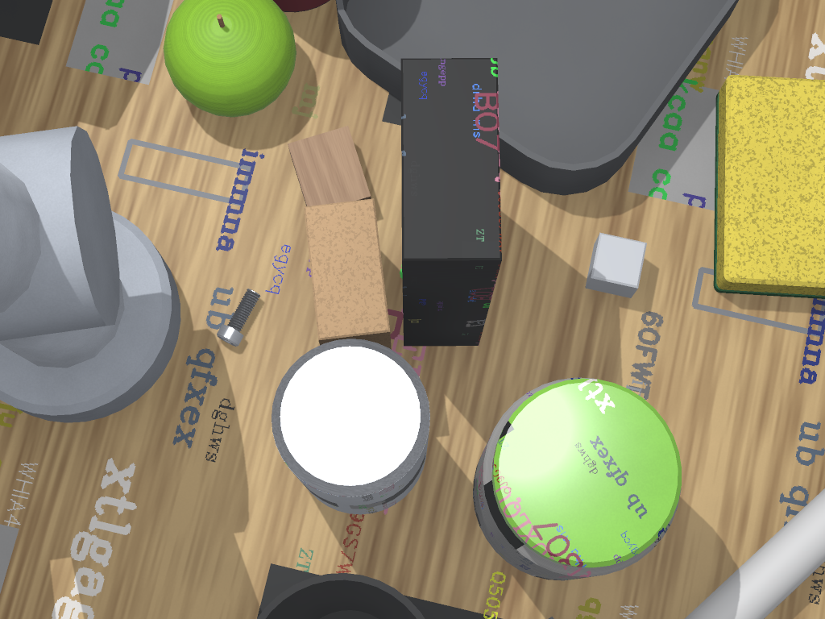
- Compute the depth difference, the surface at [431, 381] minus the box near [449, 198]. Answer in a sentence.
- Depth difference is 16.3 centimetres.
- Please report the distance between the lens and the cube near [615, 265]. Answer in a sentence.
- It's about 67.2 centimetres away.
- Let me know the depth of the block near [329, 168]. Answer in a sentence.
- The camera is 68.6 centimetres from the block near [329, 168].
